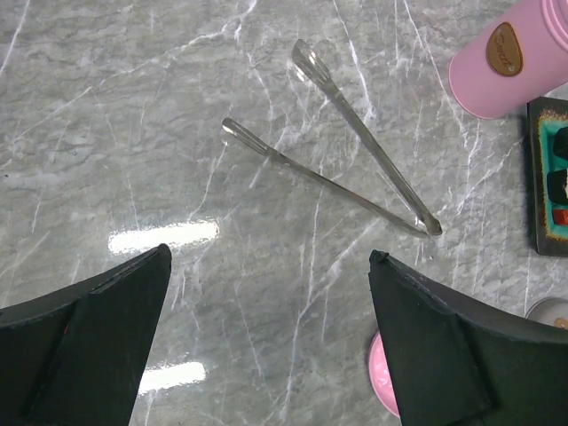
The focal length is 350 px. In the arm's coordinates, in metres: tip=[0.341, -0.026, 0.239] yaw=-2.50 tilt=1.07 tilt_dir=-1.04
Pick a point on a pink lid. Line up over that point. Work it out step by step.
Pink lid: pixel (379, 374)
Where the gripper would land: (235, 269)
Error right in the image ≈ 0.158 m
Error up in the image ≈ -0.112 m
Image right, in the arm's axes = (cos(yaw), sin(yaw)) = (cos(-2.50), sin(-2.50)) = (-0.801, -0.598)
Image up, in the arm's axes = (-sin(yaw), cos(yaw)) = (0.598, -0.801)
Move = error right · image right + error up · image up = 0.158 · (-0.801, -0.598) + (-0.112) · (0.598, -0.801) = (-0.194, -0.005) m
Goal = tip + move = (0.341, -0.026) + (-0.194, -0.005) = (0.147, -0.031) m
Distance to move = √((-0.194)² + (-0.005)²) = 0.194 m
Already lined up (within 0.02 m)? 0.194 ≥ 0.02, so no
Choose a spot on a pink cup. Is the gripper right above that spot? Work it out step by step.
Pink cup: pixel (488, 89)
Where the gripper would land: (235, 269)
Error right in the image ≈ 0.286 m
Error up in the image ≈ 0.214 m
Image right, in the arm's axes = (cos(yaw), sin(yaw)) = (cos(-2.50), sin(-2.50)) = (-0.801, -0.598)
Image up, in the arm's axes = (-sin(yaw), cos(yaw)) = (0.598, -0.801)
Move = error right · image right + error up · image up = 0.286 · (-0.801, -0.598) + 0.214 · (0.598, -0.801) = (-0.101, -0.342) m
Goal = tip + move = (0.341, -0.026) + (-0.101, -0.342) = (0.240, -0.368) m
Distance to move = √((-0.101)² + (-0.342)²) = 0.357 m
Lined up (within 0.02 m)? 0.357 ≥ 0.02, so no
